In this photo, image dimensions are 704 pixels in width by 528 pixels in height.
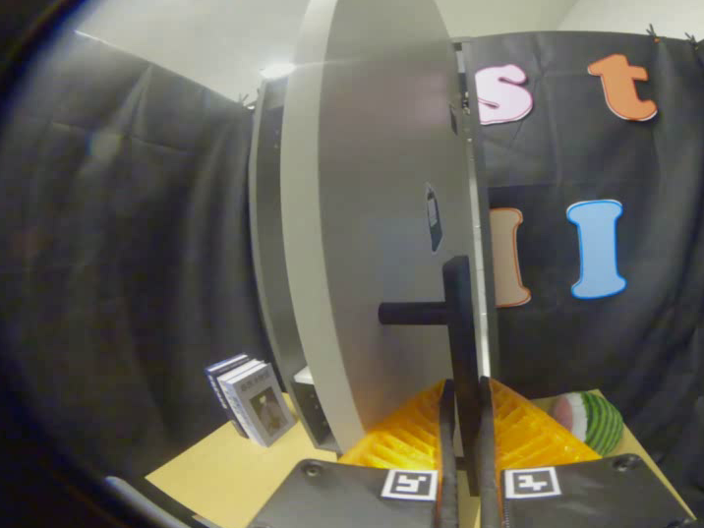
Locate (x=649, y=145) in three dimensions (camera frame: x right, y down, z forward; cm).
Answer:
(68.1, -34.6, 47.5)

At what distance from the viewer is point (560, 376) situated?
2.342 ft

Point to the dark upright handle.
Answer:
(459, 350)

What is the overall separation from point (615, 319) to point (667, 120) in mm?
627

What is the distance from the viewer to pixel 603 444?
0.411 m

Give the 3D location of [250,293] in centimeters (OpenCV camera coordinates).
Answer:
(-37.5, 11.8, 112.1)

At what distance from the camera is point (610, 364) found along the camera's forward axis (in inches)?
24.75

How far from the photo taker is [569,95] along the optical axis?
57.0cm

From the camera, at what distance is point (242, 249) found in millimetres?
1110

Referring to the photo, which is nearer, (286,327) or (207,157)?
(286,327)

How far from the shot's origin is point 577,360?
0.681 m

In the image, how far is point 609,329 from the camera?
0.620m

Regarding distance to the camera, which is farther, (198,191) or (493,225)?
(198,191)

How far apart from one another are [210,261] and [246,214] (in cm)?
23.8

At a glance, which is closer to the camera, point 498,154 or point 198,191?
point 498,154

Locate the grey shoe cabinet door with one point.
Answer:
(369, 212)

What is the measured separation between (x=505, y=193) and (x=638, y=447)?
2.611 ft

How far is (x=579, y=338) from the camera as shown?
26.38 inches

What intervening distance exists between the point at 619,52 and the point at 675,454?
1.524m
